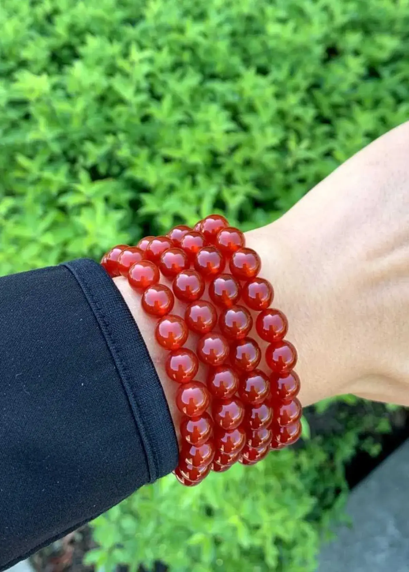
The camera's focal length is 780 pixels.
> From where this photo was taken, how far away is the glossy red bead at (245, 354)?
19.8cm
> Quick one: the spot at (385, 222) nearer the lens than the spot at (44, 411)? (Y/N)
N
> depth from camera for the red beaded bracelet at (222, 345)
19.5cm
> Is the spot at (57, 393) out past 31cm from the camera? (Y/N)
N
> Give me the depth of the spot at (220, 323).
20.0cm
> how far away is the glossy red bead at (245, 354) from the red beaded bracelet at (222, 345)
0.7cm
